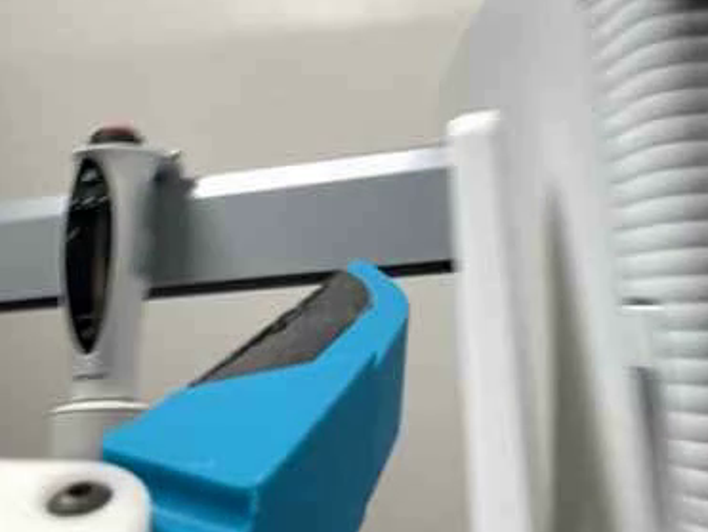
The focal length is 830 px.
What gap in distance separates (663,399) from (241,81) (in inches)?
35.39

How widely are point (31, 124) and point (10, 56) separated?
109mm

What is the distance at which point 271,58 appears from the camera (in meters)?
1.06

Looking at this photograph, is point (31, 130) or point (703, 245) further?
point (31, 130)

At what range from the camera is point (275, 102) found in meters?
1.05

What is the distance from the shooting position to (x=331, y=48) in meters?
1.04

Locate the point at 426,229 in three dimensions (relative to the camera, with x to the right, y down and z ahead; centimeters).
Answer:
(2.8, -1.4, 32.3)

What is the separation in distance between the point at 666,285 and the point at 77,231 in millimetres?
239

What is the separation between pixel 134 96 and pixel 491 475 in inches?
37.40

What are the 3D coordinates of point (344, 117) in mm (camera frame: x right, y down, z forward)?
(-12, -187, 1026)

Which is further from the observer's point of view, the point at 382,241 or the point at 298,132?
the point at 298,132

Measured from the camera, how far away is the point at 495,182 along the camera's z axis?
317mm

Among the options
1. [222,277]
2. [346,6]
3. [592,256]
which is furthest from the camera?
[346,6]

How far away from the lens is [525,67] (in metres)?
0.37

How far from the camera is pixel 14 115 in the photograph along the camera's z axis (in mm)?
1167

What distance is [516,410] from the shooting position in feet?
0.95

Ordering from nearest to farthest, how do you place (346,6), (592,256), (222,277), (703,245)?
1. (703,245)
2. (592,256)
3. (222,277)
4. (346,6)

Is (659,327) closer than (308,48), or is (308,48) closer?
(659,327)

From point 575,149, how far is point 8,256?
24.9cm

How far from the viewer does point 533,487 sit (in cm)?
28.9

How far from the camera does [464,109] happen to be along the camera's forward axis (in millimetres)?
534

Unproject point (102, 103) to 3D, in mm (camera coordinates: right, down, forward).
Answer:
(-347, -224, 1131)

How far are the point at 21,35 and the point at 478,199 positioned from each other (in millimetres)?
1045
